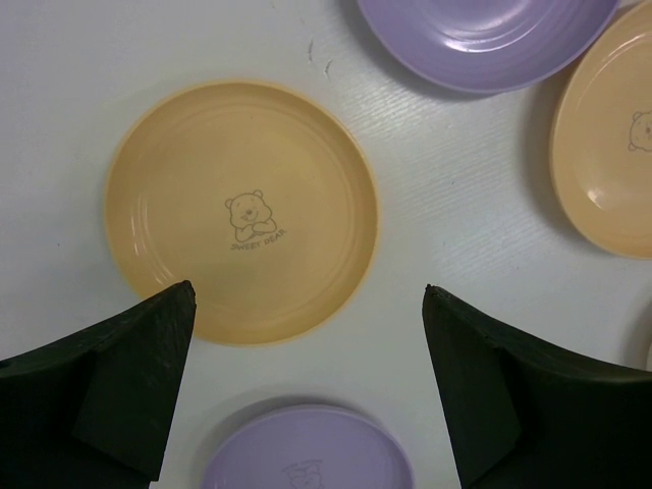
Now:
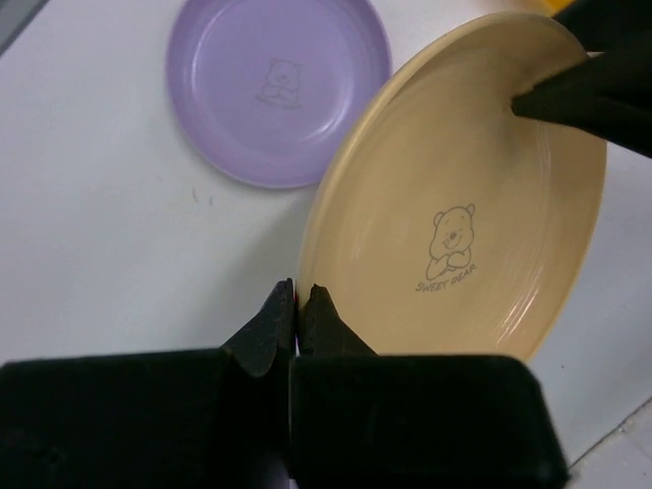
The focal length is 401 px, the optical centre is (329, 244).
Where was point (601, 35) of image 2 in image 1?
out of view
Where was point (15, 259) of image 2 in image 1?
[29, 36]
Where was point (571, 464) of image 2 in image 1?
on the gripper
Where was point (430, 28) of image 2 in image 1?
out of view
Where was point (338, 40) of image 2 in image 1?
out of view
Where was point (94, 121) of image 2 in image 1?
out of view
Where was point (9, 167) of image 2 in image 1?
out of view
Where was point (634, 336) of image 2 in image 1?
out of view
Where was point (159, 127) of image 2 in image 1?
out of view
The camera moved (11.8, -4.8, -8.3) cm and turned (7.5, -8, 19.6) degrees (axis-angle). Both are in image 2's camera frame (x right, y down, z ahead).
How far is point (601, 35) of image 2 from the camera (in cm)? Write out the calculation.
Match in image 1: out of view, so can't triangulate
Depth by eye ≈ 17.3 cm
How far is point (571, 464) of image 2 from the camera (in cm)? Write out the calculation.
Match in image 1: it moves with the camera, so can't triangulate
Depth by eye ≈ 2.9 cm
